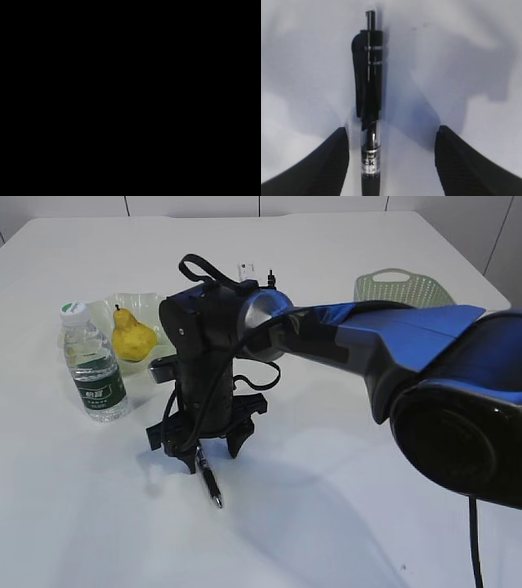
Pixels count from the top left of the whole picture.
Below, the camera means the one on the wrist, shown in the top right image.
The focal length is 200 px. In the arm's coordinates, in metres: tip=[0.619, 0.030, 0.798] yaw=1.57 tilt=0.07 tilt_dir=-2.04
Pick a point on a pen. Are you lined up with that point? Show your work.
Pen: pixel (370, 110)
Spot straight below the gripper: (390, 131)
Offset right in the picture: about -0.011 m
Offset up in the picture: about 0.018 m
Picture right, in the arm's axes = (cos(yaw), sin(yaw)) = (cos(1.57), sin(1.57)) = (0.001, 1.000)
Picture up, in the arm's axes = (-sin(yaw), cos(yaw)) = (-1.000, 0.001)
Move = offset right * picture right + offset up * picture up = -0.011 * (0.001, 1.000) + 0.018 * (-1.000, 0.001) = (-0.018, -0.011) m
Goal = tip + move = (0.619, 0.030) + (-0.018, -0.011) = (0.601, 0.019) m
Length of the move = sqrt((-0.018)^2 + (-0.011)^2) = 0.021 m
Lined up (within 0.02 m)? 0.021 >= 0.02, so no
